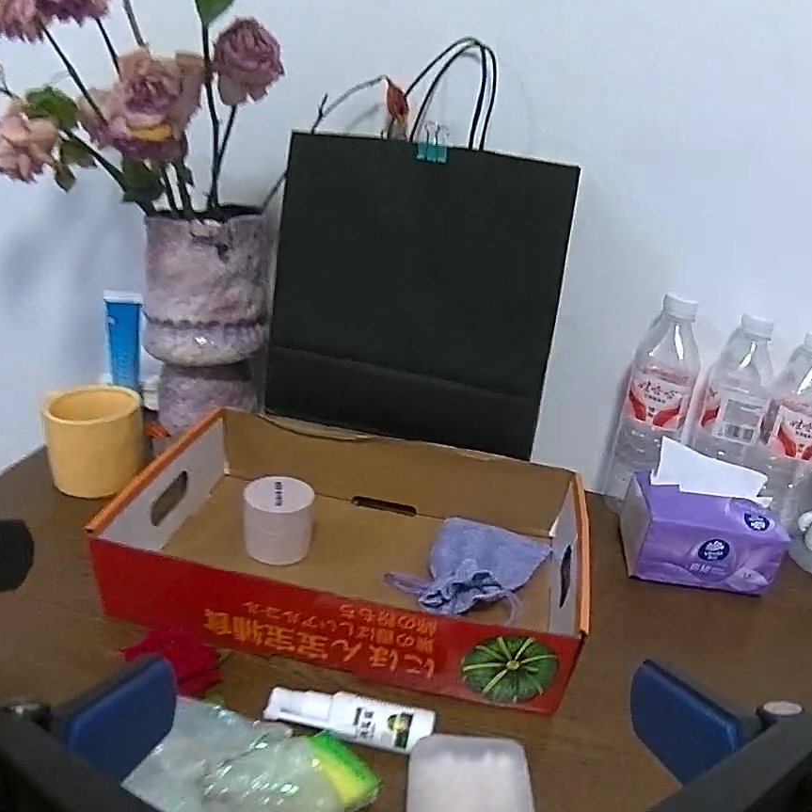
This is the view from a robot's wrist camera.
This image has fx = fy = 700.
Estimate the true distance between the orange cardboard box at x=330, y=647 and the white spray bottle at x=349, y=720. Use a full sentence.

The orange cardboard box and the white spray bottle are 6.3 centimeters apart.

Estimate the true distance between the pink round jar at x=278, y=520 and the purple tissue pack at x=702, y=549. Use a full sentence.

The pink round jar and the purple tissue pack are 35.1 centimeters apart.

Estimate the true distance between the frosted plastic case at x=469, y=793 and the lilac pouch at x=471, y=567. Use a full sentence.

The frosted plastic case and the lilac pouch are 22.0 centimeters apart.

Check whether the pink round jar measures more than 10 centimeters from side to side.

No

